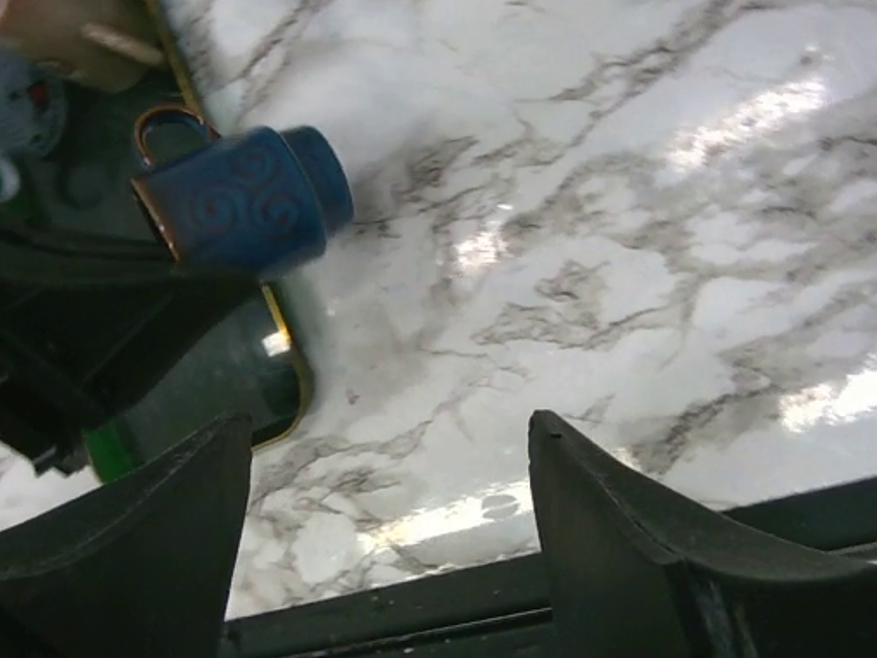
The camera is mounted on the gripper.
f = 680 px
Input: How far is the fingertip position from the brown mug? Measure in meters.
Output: 0.325 m.
